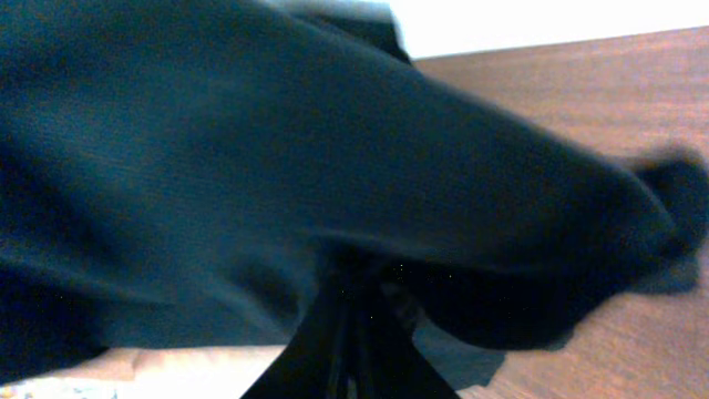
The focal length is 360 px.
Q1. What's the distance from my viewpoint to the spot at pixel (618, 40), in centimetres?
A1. 38.2

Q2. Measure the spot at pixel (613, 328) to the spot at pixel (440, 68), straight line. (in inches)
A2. 16.1

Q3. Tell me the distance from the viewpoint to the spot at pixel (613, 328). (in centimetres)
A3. 28.4

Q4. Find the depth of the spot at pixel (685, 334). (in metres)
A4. 0.257

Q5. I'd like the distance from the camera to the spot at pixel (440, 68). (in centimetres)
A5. 54.9

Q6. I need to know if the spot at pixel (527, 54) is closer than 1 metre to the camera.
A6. yes

